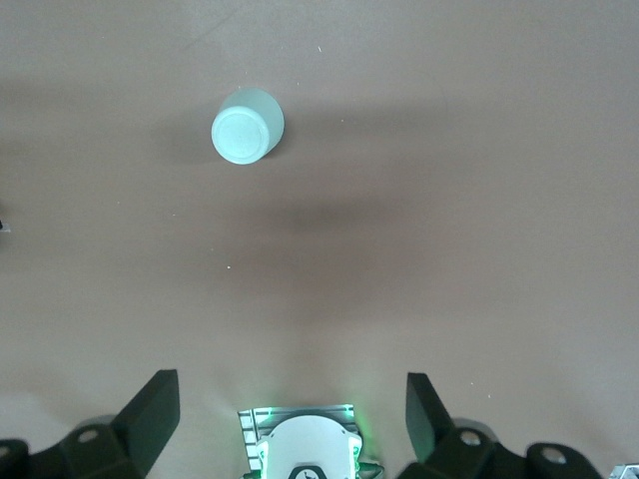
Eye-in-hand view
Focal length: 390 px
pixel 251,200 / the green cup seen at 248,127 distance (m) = 0.134
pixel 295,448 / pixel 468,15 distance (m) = 0.637
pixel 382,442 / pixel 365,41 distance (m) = 0.664
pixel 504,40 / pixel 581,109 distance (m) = 0.129
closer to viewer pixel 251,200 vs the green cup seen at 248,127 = green cup seen at 248,127
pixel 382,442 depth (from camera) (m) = 0.712
